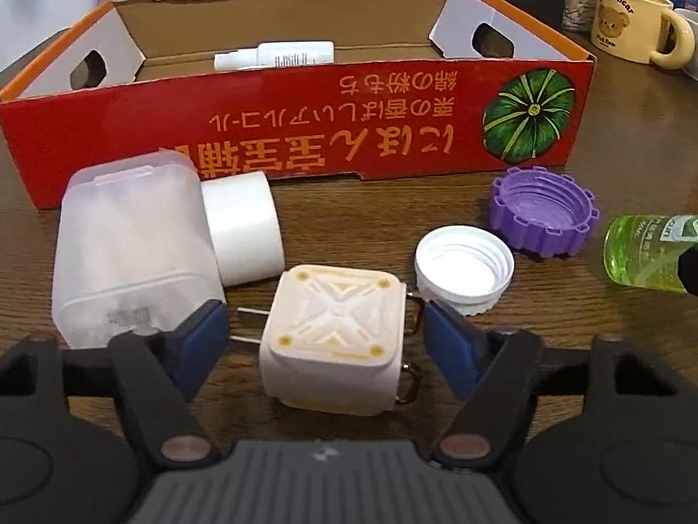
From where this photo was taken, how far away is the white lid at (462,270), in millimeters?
It's roughly 184 millimeters from the lens.
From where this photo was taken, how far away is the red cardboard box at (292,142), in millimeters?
It's roughly 241 millimeters from the lens.
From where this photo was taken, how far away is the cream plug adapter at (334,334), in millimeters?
It's roughly 141 millimeters from the lens.
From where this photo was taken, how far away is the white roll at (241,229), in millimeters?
It's roughly 175 millimeters from the lens.
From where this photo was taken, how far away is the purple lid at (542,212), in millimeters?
It's roughly 210 millimeters from the lens.
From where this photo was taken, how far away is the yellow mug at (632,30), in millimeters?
It's roughly 438 millimeters from the lens.
